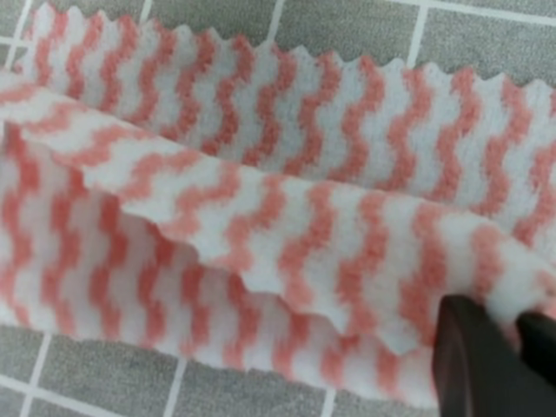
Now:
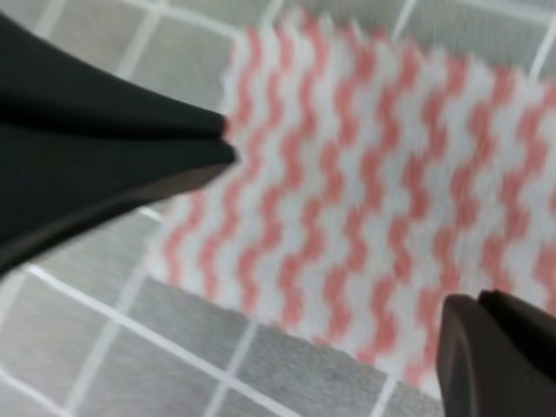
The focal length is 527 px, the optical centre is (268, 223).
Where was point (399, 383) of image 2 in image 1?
[190, 356]
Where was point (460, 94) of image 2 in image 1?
[207, 72]
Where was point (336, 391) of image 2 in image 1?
[135, 378]
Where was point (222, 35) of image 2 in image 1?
out of view
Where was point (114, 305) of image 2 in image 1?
out of view
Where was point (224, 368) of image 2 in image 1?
[27, 380]
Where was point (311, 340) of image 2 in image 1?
[103, 333]
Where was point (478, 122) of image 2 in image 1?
[227, 97]
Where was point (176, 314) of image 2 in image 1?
out of view
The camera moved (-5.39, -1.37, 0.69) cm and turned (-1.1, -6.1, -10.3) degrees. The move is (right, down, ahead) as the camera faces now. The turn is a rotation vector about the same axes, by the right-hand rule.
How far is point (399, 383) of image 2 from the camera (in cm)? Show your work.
Match in image 1: (190, 356)
Lens distortion: small
Corrected for the turn = (190, 356) rotated by (1.1, 6.1, 10.3) degrees = (225, 333)
Shift in x = 225 - 399 = -174 px
Pixels from centre = 225 - 268 = -43 px
Depth = (focal length · move right - pixels from centre · move ahead) / shift = (527 · (-5.39) - (-43) · 0.69) / (-174) = (-2840.53 - (-29.67)) / (-174) = -2810.86 / (-174) = 16.2 cm
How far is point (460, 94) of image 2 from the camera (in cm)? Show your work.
Match in image 1: (207, 72)
Lens distortion: small
Corrected for the turn = (207, 72) rotated by (1.1, 6.1, 10.3) degrees = (292, 58)
Shift in x = 292 - 460 = -168 px
Pixels from centre = 292 - 268 = 24 px
Depth = (focal length · move right - pixels from centre · move ahead) / shift = (527 · (-5.39) - 24 · 0.69) / (-168) = (-2840.53 - 16.56) / (-168) = -2857.09 / (-168) = 17.0 cm
